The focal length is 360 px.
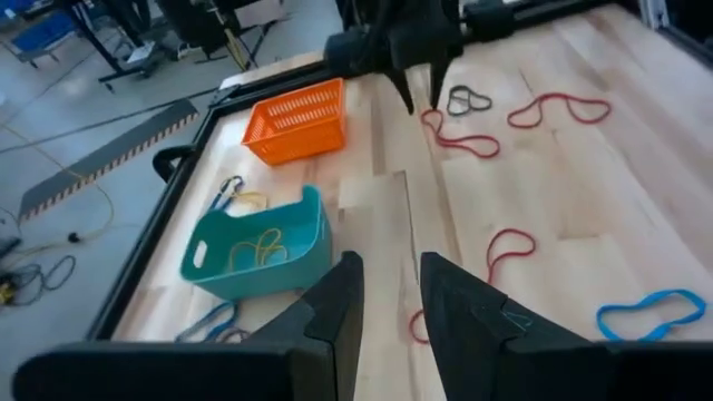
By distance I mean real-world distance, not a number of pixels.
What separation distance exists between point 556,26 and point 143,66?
4379mm

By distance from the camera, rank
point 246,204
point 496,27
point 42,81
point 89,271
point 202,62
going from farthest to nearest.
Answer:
point 42,81 > point 202,62 > point 89,271 > point 246,204 > point 496,27

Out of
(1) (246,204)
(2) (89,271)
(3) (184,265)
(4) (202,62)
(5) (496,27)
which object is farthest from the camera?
(4) (202,62)

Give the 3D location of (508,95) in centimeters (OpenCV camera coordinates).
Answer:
(20.4, -14.9, 49.2)

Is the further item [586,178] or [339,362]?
[586,178]

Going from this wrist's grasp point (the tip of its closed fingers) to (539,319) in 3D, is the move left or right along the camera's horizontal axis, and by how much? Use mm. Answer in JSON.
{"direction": "right", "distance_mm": 23}

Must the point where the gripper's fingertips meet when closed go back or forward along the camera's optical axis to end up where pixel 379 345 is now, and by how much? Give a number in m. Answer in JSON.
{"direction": "forward", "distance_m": 0.204}

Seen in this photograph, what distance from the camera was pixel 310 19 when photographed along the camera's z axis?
3.541m

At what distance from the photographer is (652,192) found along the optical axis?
332 mm

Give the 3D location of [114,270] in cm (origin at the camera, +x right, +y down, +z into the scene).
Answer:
(-127.9, 34.5, 186.2)

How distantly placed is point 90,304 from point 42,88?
4631 millimetres

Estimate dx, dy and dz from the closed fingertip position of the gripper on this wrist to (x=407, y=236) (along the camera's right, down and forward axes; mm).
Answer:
(40, 16, 274)

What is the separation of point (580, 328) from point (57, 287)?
2.446 meters

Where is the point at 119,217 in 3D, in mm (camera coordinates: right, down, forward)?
(-1472, 85, 2196)

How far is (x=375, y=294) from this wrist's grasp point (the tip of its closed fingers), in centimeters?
24.9

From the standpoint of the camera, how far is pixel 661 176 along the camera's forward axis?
1.115ft

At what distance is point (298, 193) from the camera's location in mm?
489

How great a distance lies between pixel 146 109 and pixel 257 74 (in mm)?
3084

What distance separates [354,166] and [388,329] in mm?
235

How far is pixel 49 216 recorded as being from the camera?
8.146ft

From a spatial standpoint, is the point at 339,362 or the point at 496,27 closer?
the point at 339,362

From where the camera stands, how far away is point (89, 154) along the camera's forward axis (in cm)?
299.3

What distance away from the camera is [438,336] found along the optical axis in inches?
3.48

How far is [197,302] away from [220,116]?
1.411 ft

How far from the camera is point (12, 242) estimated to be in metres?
2.384

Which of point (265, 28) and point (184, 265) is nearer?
point (184, 265)

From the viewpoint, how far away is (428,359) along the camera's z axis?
294 millimetres
